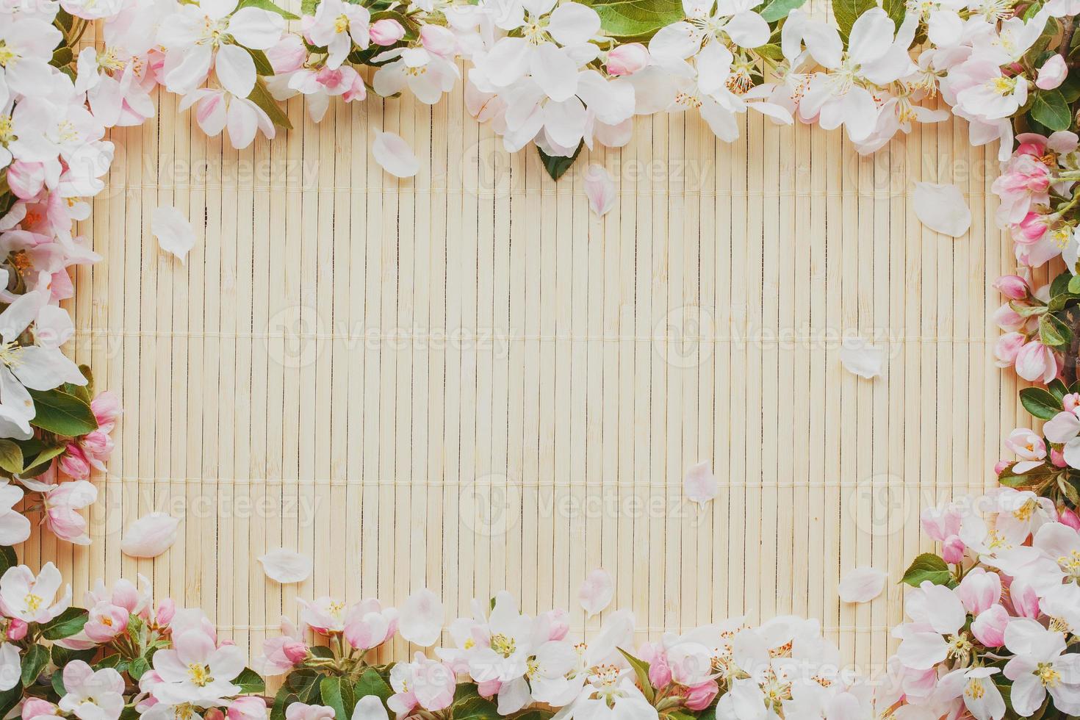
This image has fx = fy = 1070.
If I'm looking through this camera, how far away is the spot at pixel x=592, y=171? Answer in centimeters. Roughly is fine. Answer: Around 45 centimeters.
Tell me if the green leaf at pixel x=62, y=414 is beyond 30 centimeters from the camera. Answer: Yes.
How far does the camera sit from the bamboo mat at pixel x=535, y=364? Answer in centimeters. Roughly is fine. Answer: The camera is 46 centimeters from the bamboo mat at pixel x=535, y=364.
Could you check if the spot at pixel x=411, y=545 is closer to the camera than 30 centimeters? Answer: No.
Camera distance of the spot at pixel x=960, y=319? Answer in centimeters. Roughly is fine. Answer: Around 46 centimeters.
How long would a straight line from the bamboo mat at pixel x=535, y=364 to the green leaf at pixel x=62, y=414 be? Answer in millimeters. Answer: That's roughly 194 millimeters.
